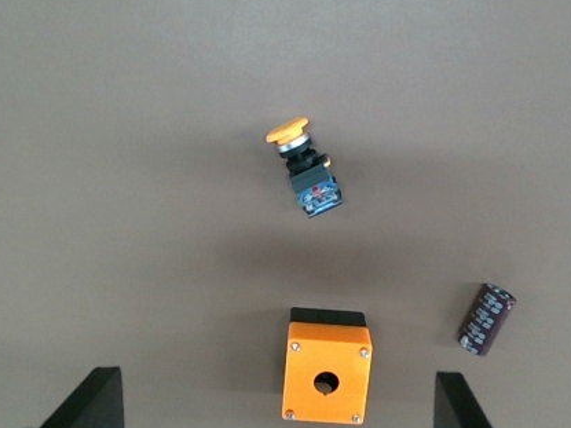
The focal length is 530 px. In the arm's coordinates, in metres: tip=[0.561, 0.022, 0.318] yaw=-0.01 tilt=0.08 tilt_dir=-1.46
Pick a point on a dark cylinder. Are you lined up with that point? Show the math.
Dark cylinder: at (485, 317)
Where the gripper would land: (298, 194)
Gap right in the picture ≈ 0.167 m
Gap up in the picture ≈ -0.119 m
Picture right, in the arm's axes = (cos(yaw), sin(yaw)) = (cos(-0.01), sin(-0.01)) = (1.000, -0.010)
Picture up, in the arm's axes = (-sin(yaw), cos(yaw)) = (0.010, 1.000)
Move = gap right · picture right + gap up · picture up = 0.167 · (1.000, -0.010) + (-0.119) · (0.010, 1.000) = (0.166, -0.121) m
Target = tip + move = (0.561, 0.022) + (0.166, -0.121) = (0.727, -0.099) m
Length of the move = √(0.166² + (-0.121)²) = 0.205 m
Lined up (within 0.02 m)? 0.205 ≥ 0.02, so no
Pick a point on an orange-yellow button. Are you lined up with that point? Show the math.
Orange-yellow button: at (304, 171)
Where the gripper would land: (298, 194)
Gap right in the picture ≈ 0.005 m
Gap up in the picture ≈ 0.020 m
Picture right, in the arm's axes = (cos(yaw), sin(yaw)) = (cos(-0.01), sin(-0.01)) = (1.000, -0.010)
Picture up, in the arm's axes = (-sin(yaw), cos(yaw)) = (0.010, 1.000)
Move = gap right · picture right + gap up · picture up = 0.005 · (1.000, -0.010) + 0.020 · (0.010, 1.000) = (0.005, 0.020) m
Target = tip + move = (0.561, 0.022) + (0.005, 0.020) = (0.566, 0.042) m
Length of the move = √(0.005² + 0.020²) = 0.021 m
Lined up (within 0.02 m)? 0.021 ≥ 0.02, so no
